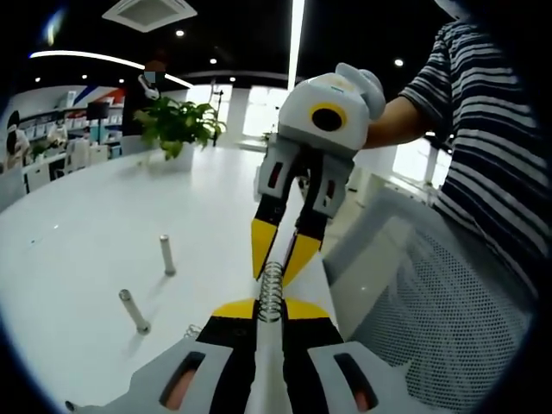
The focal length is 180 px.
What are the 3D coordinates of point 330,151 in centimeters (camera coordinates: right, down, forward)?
(5.3, -5.8, 15.6)

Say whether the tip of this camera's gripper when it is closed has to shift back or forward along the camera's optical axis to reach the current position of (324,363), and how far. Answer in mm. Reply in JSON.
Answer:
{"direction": "back", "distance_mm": 71}

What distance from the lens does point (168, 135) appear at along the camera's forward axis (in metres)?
0.594

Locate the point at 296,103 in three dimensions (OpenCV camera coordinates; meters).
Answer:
(0.017, -0.081, 0.117)

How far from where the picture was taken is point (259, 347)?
5.70 inches

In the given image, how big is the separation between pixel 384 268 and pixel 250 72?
16.354 feet

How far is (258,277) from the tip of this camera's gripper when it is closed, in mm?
32

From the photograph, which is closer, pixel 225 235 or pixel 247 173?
pixel 225 235

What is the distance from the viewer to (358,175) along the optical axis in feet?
12.806

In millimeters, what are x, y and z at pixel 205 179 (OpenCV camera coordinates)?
(-248, -125, 630)

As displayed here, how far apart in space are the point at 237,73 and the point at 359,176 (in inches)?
156.36

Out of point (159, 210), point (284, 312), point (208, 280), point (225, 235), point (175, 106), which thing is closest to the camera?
point (284, 312)

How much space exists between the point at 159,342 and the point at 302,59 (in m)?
4.347

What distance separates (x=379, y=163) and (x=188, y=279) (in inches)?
178.35

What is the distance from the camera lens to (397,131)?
23.5cm

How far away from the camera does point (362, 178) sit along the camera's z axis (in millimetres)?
3729

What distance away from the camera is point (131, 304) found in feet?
0.347

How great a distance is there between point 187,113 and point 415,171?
4102 mm

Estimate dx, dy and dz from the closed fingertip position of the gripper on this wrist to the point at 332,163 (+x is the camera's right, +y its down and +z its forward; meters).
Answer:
(0.051, -0.106, 0.044)

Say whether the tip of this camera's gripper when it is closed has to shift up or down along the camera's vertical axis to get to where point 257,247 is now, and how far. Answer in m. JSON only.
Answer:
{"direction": "up", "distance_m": 0.033}

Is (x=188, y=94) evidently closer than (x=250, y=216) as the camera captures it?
No

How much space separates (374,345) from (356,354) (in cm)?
18.3

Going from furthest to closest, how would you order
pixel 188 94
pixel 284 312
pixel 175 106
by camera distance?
pixel 188 94, pixel 175 106, pixel 284 312

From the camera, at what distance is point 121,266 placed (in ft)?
0.618

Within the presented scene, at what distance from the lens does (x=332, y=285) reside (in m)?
0.288

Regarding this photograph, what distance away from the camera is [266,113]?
4423 millimetres

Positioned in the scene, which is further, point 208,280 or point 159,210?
point 159,210
